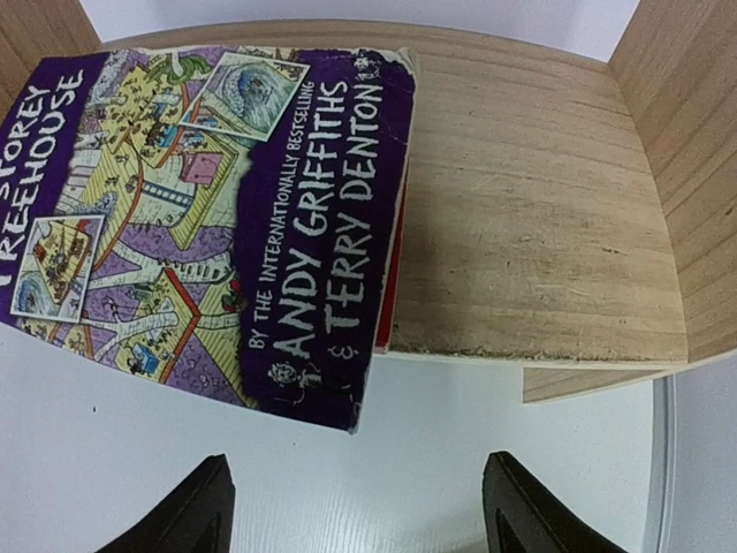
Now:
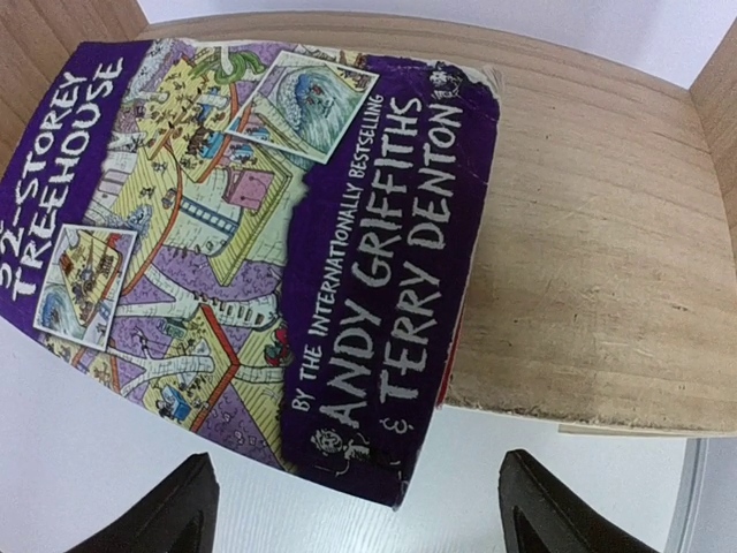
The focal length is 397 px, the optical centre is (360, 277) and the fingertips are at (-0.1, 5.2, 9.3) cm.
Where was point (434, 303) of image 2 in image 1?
[367, 244]
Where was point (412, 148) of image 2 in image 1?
[341, 121]
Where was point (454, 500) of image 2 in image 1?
[429, 479]
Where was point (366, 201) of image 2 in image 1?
[303, 167]
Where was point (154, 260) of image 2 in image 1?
[121, 237]
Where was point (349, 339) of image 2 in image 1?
[295, 281]
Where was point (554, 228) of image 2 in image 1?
[481, 189]
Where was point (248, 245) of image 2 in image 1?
[203, 214]
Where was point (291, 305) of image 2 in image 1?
[243, 259]
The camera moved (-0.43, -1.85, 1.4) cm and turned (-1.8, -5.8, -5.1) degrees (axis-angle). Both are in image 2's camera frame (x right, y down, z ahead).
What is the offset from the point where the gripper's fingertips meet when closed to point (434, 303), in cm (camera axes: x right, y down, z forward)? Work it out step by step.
Match in image 1: (367, 244)
Lens distortion: small
With the camera's turn undone = (367, 244) rotated by (1.8, 5.8, 5.1) degrees = (411, 234)
Parallax in y = 234 − 303 = -69 px
Pixels from centre = 234 − 277 = -43 px
Depth = (focal length × move down − pixels from centre × move ahead) ÷ parallax = (397 × (-1.85) − (-43) × 1.4) ÷ (-69) = (-734.45 − (-60.2)) ÷ (-69) = -674.25 ÷ (-69) = 9.8 cm
Right of the camera = (x − centre x) × depth ÷ focal length = (434 − 360) × 9.8 ÷ 397 = 1.8 cm
Down from the camera = (y − centre y) × depth ÷ focal length = (303 − 277) × 9.8 ÷ 397 = 0.6 cm
From the fingertips = (right, down, depth) − fingertips = (1.8, 0.6, 9.8) − (-0.1, 5.2, 9.3) = (1.9, -4.6, 0.5) cm
If I closed now, would that point be between the fingertips? no
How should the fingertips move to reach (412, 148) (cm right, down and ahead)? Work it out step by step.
Match in image 1: (341, 121)
Lens distortion: too large to triangulate
Depth by eye ≈ 11.0 cm
Right of the camera = (x − centre x) × depth ÷ focal length = (412 − 360) × 11.0 ÷ 397 = 1.4 cm
Down from the camera = (y − centre y) × depth ÷ focal length = (148 − 277) × 11.0 ÷ 397 = -3.6 cm
From the fingertips = (right, down, depth) − fingertips = (1.4, -3.6, 11.0) − (-0.1, 5.2, 9.3) = (1.5, -8.8, 1.7) cm
If I closed now, would that point be between the fingertips? no
